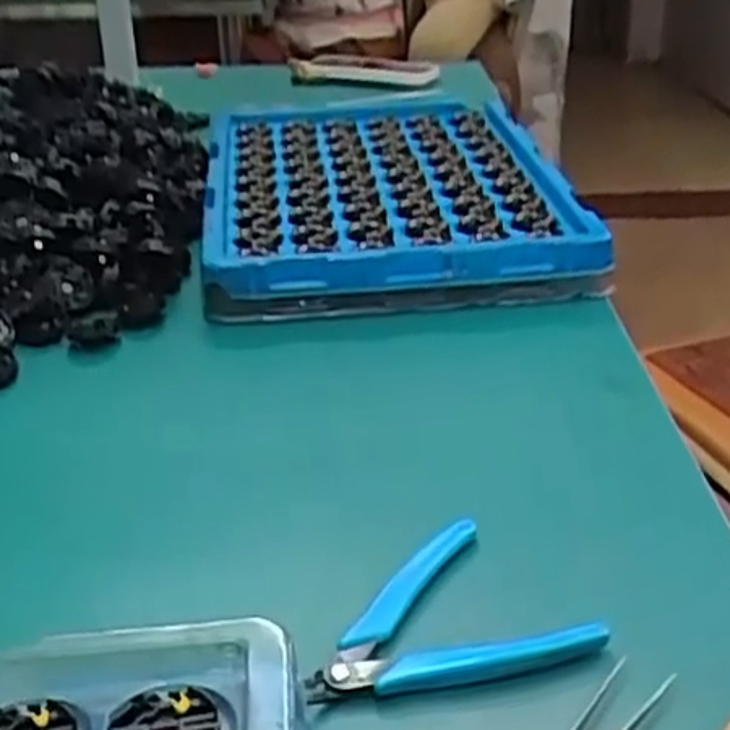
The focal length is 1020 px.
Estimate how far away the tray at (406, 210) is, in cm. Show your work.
Edge pixels: (200, 255), (609, 231)
Real size ≈ 32.7 cm
Apparent size = √((609 − 200)² + (255 − 231)²) = 410 px
Distance from the camera = focal length × real size / apparent size = 1020 × 32.7 / 410 = 81.4 cm
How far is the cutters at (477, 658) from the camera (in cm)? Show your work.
Edge pixels: (304, 685), (608, 630)
Real size ≈ 12.0 cm
Apparent size = √((608 − 304)² + (685 − 630)²) = 309 px
Distance from the camera = focal length × real size / apparent size = 1020 × 12.0 / 309 = 39.6 cm
